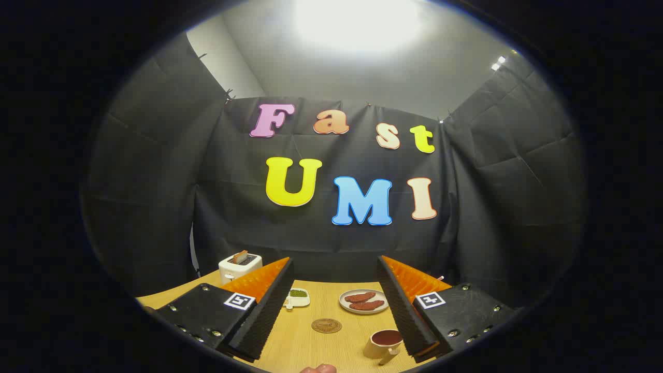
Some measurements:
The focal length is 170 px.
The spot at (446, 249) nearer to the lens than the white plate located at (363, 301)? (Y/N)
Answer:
N
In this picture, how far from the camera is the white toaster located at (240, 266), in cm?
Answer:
The camera is 49.1 centimeters from the white toaster located at (240, 266).
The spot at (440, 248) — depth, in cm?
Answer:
I'd say 90.5 centimeters.
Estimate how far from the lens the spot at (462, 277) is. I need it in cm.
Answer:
67.4 centimeters or so.
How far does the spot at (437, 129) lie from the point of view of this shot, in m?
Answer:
About 1.088 meters.
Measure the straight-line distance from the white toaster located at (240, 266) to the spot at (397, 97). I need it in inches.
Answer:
The distance is about 96.5 inches.
